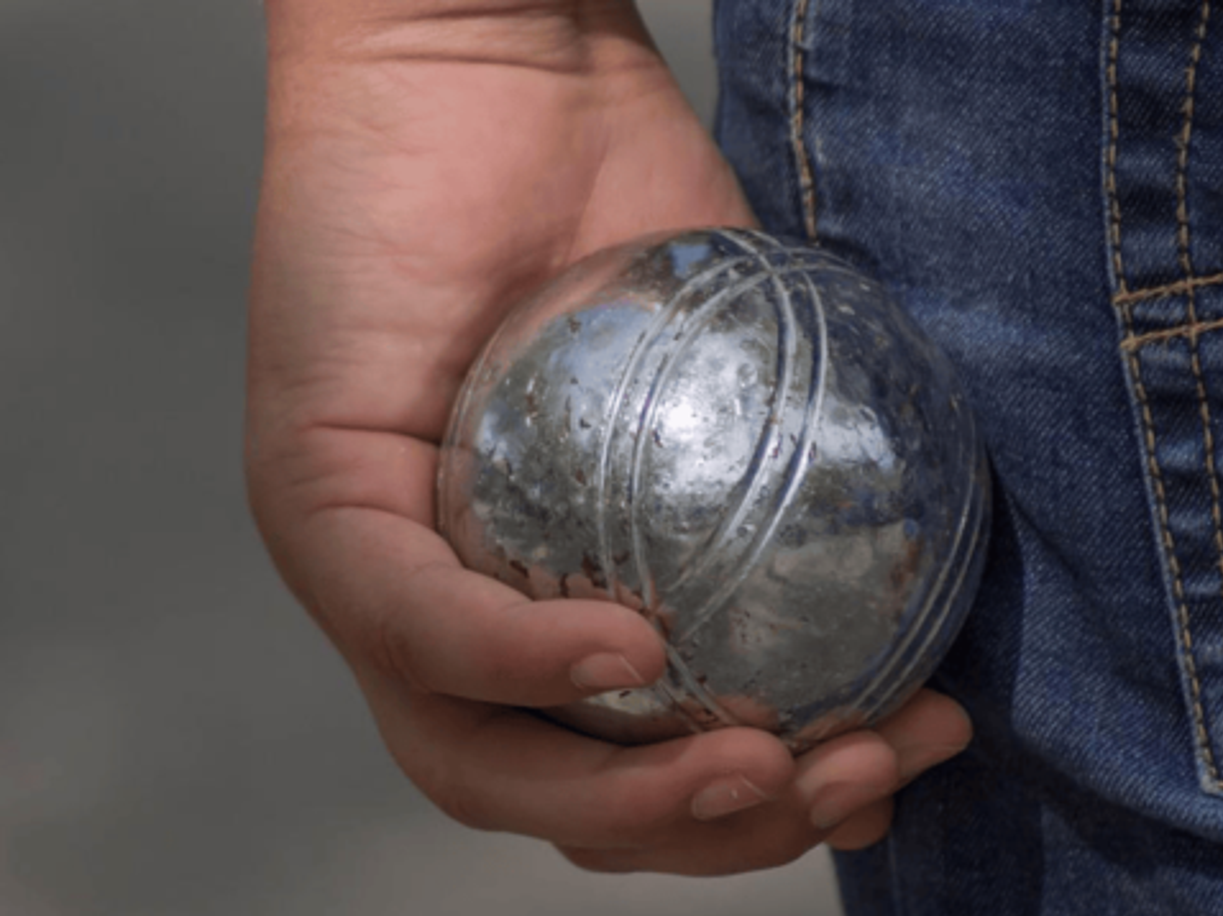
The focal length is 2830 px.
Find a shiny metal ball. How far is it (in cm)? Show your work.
Position in the image: (727, 482)
Edges: (497, 333), (958, 625)
Size in the image = sqrt((958 - 497)^2 + (625 - 333)^2) = 546 px
Actual size: about 7.3 cm
Depth = focal length * actual size / size in the image = 2830 * 7.3 / 546 = 37.8 cm
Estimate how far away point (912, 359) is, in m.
0.381
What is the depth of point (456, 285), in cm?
41.2
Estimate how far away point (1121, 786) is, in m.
0.381
